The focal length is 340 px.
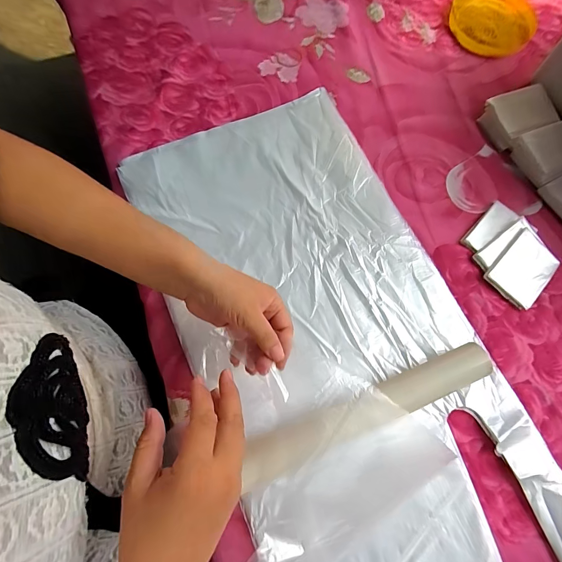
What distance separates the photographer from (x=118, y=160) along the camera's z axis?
0.471 m

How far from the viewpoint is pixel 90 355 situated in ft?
1.212

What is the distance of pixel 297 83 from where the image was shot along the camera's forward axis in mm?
524

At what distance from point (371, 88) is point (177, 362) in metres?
0.479

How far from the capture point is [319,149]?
0.469 meters

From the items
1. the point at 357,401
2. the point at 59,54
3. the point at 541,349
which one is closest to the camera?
the point at 357,401

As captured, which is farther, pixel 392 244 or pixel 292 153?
pixel 292 153

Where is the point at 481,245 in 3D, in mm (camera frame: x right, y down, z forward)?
(253, -43, 424)

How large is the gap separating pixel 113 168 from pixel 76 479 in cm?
38.6

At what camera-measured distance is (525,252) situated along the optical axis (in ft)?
1.348

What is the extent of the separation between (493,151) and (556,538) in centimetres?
46.8

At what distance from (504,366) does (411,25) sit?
53.2 cm

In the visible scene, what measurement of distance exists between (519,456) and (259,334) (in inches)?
11.78

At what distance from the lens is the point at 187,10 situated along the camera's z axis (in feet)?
1.867

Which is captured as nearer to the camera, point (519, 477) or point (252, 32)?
point (519, 477)

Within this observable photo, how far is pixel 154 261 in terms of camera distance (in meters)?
0.294

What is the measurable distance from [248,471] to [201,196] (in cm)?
33.0

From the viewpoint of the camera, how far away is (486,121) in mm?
488

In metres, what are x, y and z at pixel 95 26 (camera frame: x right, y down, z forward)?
(-0.295, -0.404, 0.563)

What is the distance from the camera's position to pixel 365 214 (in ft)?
1.444

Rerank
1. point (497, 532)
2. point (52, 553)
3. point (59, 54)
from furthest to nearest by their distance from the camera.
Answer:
point (59, 54) > point (497, 532) > point (52, 553)

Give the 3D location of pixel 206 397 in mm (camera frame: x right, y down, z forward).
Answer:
(-54, 86, 243)

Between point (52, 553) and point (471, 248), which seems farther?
point (471, 248)
